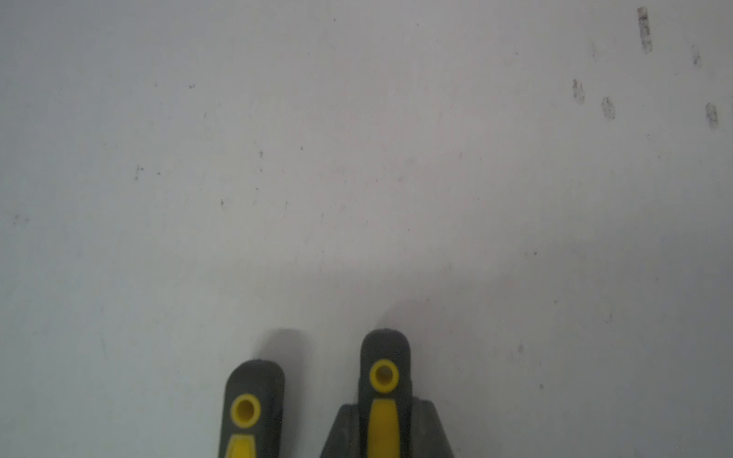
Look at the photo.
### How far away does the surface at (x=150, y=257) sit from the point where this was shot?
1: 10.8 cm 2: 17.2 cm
1

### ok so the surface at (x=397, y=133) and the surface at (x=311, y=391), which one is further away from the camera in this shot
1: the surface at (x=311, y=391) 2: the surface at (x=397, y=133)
2

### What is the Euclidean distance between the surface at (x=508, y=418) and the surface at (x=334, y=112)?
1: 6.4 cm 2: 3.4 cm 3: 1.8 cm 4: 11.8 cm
4

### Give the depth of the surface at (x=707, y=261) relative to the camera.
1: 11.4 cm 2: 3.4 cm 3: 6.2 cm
1

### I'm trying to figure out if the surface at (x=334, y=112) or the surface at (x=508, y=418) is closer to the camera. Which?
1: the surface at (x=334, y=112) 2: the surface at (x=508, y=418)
2

